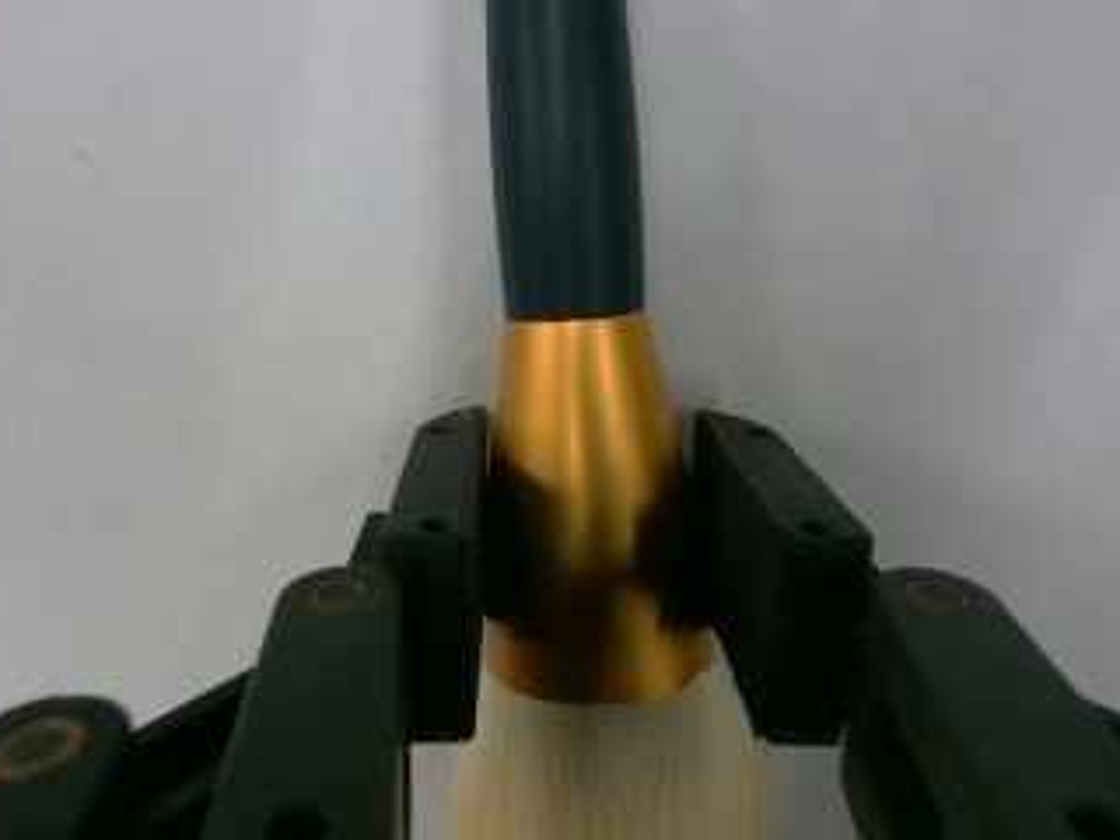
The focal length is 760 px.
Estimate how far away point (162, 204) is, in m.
0.097
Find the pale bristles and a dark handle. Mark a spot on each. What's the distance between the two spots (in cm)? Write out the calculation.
Pale bristles: at (610, 757), depth: about 7.8 cm
Dark handle: at (568, 159), depth: about 7.6 cm
Gap in the image plane: about 6.1 cm
Depth gap = 7.8 - 7.6 = 0.2 cm
Total distance = sqrt(gap in the image plane^2 + depth gap^2) = sqrt(6.1^2 + 0.2^2) = 6.1 cm
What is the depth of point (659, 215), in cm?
9.6
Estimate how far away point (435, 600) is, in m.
0.070
